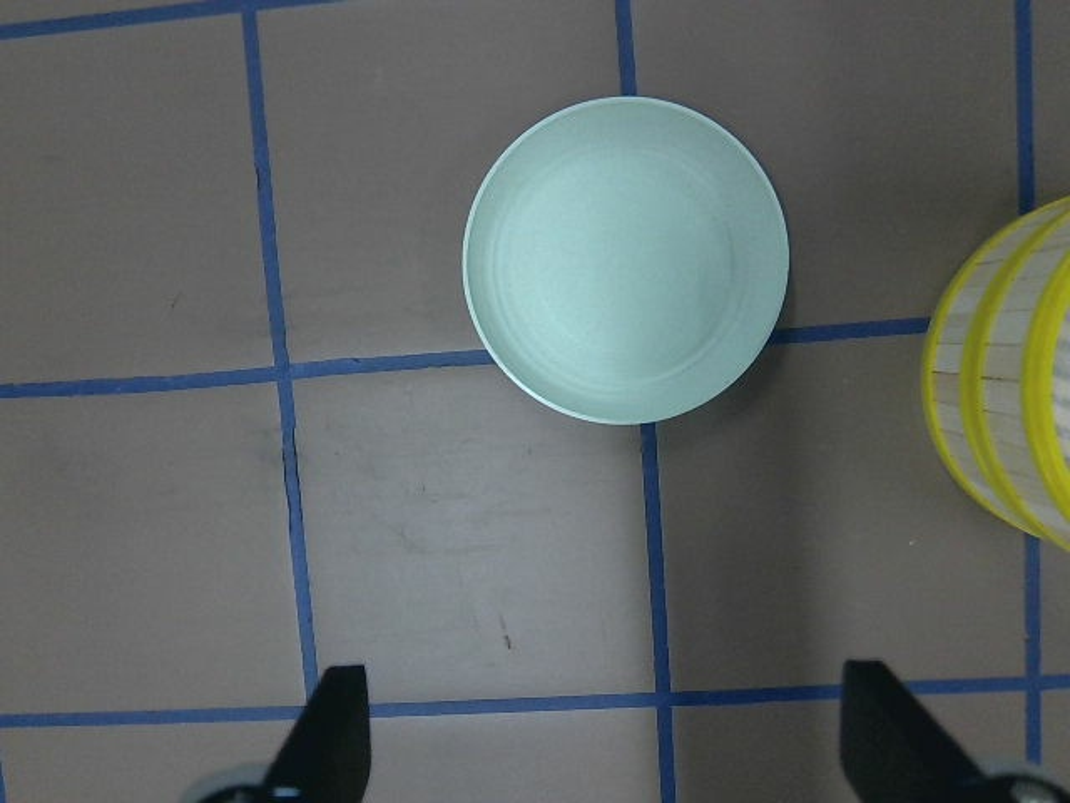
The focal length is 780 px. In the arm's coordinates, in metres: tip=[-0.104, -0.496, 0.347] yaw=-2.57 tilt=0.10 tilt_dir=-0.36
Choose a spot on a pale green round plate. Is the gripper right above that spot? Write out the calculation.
Pale green round plate: pixel (626, 235)
Spot straight below the gripper: (594, 473)
Gap right in the image ≈ 0.022 m
Gap up in the image ≈ 0.154 m
Image right, in the arm's axes = (cos(yaw), sin(yaw)) = (cos(-2.57), sin(-2.57)) = (-0.841, -0.541)
Image up, in the arm's axes = (-sin(yaw), cos(yaw)) = (0.541, -0.841)
Move = gap right × image right + gap up × image up = 0.022 × (-0.841, -0.541) + 0.154 × (0.541, -0.841) = (0.065, -0.141) m
New position = tip + move = (-0.104, -0.496) + (0.065, -0.141) = (-0.039, -0.637) m
Length of the move = √(0.065² + (-0.141)²) = 0.155 m
Lined up (within 0.02 m)? 0.155 ≥ 0.02, so no
